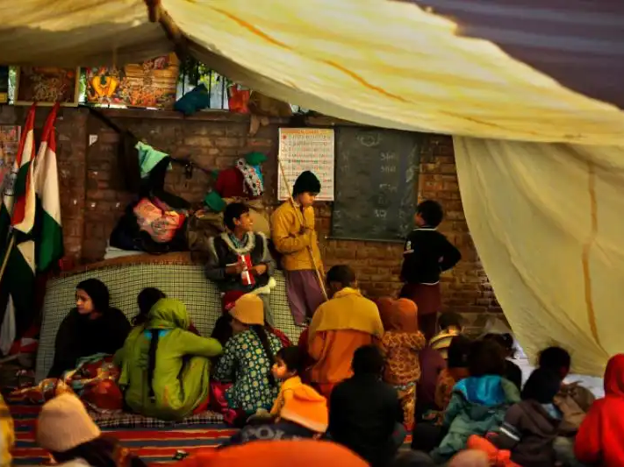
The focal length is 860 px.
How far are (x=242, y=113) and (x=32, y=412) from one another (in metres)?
3.00

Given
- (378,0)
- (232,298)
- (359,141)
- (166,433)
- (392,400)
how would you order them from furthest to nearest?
(359,141)
(232,298)
(166,433)
(392,400)
(378,0)

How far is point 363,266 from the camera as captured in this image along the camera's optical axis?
7.39 meters

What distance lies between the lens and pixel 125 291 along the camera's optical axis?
632 cm

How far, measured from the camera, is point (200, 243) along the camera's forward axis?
6637 millimetres

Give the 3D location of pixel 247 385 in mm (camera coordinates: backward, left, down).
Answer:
(-5093, 377, 900)

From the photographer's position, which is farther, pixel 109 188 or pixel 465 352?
pixel 109 188

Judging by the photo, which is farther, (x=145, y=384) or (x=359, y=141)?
(x=359, y=141)

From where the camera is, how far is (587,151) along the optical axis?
359cm

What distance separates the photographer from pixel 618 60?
3092 millimetres

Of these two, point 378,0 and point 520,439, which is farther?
point 520,439

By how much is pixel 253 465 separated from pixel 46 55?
2.51 meters

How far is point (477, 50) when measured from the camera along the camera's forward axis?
121 inches

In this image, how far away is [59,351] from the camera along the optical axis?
5.55 meters

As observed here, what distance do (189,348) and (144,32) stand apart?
2143 millimetres

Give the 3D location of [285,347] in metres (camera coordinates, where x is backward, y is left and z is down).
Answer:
(-5.22, 0.16, 0.69)

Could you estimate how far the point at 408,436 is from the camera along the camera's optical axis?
16.3 ft

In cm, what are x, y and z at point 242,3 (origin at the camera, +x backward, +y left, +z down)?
(-307, 25, -82)

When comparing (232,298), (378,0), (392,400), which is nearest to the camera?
(378,0)

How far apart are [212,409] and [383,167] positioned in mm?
2785

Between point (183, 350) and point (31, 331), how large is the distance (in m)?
1.94

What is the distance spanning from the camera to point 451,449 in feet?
12.9

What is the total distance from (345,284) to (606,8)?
278cm
